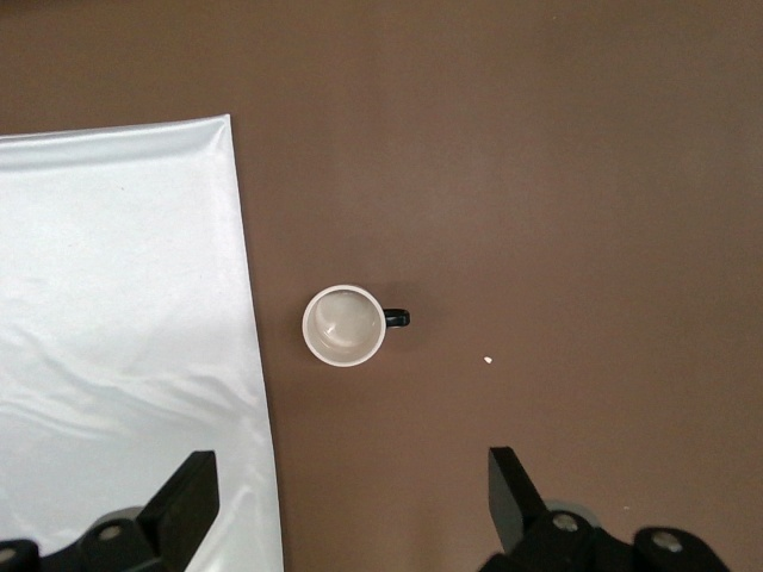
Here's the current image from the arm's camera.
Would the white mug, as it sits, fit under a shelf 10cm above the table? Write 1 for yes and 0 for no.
1
